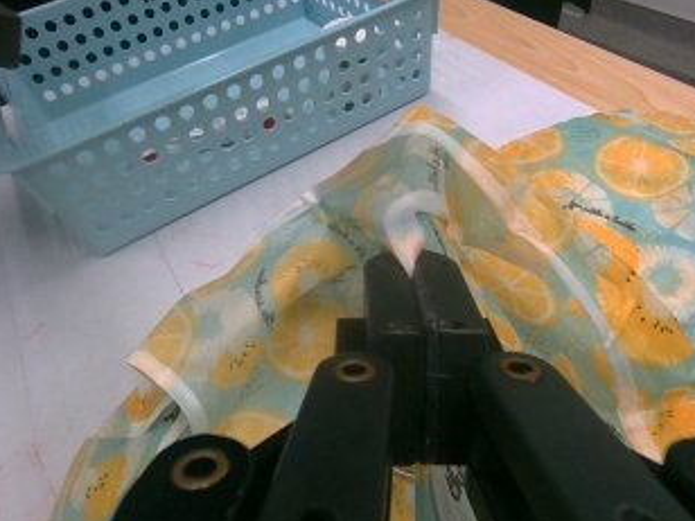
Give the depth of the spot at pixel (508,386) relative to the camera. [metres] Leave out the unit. 0.066
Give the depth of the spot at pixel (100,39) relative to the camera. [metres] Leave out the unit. 0.416
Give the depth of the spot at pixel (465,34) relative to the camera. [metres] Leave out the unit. 0.467
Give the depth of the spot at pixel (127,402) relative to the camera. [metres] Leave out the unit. 0.240
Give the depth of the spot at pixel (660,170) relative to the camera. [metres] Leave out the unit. 0.284
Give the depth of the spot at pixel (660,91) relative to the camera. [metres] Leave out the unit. 0.370
